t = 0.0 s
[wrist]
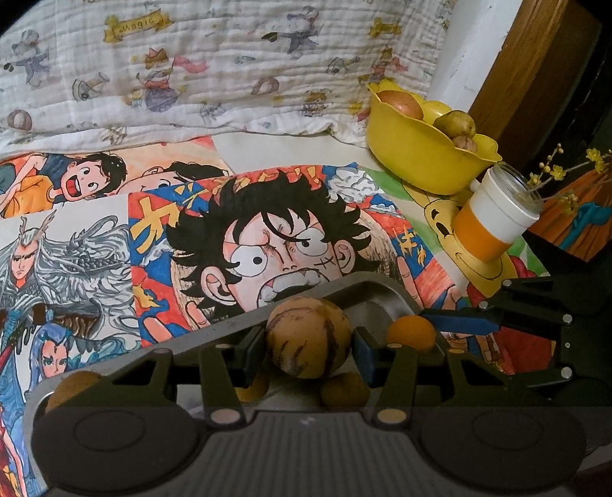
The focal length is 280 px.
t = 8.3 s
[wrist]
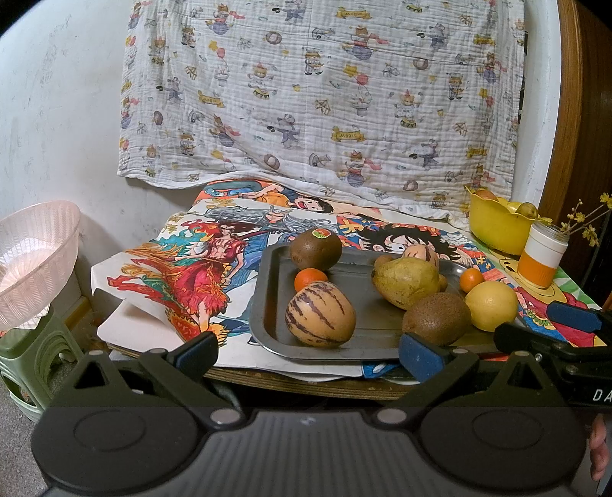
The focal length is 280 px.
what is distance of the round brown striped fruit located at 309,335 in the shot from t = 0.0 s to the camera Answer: 14.3 cm
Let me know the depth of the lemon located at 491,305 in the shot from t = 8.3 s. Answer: 24.1 cm
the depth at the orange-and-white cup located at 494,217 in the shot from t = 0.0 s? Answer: 26.0 cm
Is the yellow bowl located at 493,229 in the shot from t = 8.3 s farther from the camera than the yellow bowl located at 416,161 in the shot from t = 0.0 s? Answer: yes
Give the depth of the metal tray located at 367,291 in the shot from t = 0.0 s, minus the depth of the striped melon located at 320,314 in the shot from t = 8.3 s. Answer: 3.1 cm
